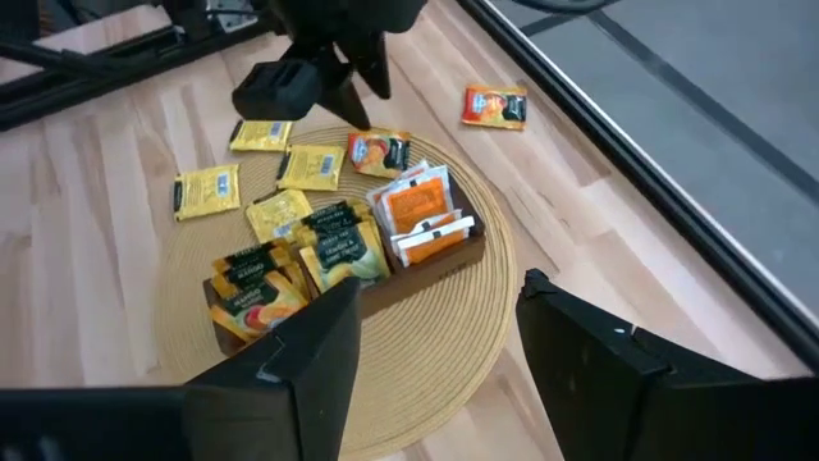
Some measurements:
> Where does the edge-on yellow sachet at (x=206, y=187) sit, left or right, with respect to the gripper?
left
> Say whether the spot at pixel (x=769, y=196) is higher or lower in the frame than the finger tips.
higher
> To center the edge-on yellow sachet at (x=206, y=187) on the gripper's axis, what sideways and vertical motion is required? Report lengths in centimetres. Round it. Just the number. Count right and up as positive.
(-24, -7)
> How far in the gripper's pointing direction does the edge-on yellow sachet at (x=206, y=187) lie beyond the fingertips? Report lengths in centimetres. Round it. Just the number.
37
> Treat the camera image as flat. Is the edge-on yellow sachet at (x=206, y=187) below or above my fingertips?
above
